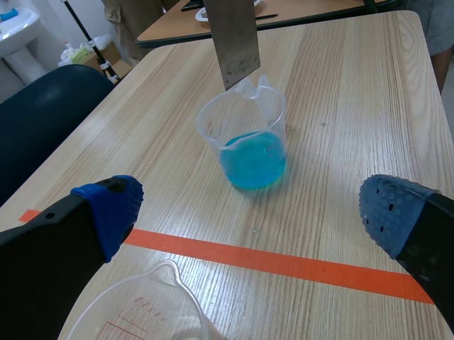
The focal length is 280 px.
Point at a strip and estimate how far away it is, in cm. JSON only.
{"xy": [390, 283], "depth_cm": 22.0}
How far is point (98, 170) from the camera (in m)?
0.434
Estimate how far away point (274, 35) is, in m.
0.590
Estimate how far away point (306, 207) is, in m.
0.288
